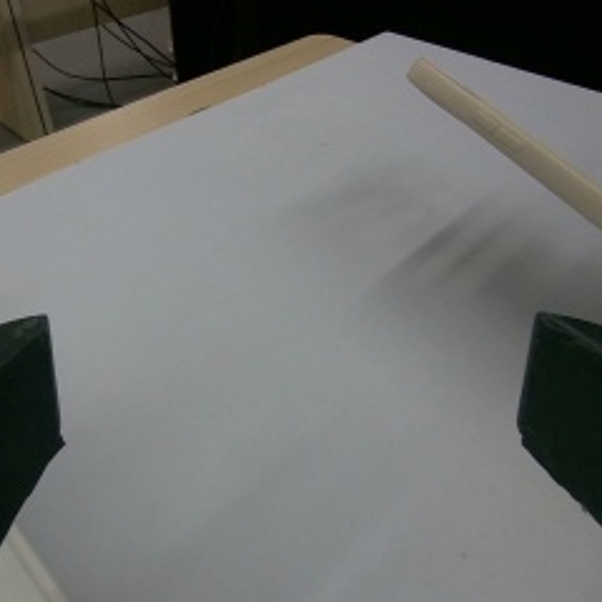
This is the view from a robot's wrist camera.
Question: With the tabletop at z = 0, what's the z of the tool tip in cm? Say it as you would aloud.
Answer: Thirteen centimetres

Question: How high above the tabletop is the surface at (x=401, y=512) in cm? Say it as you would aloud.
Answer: Zero centimetres

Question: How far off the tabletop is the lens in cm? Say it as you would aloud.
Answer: Twenty-one centimetres

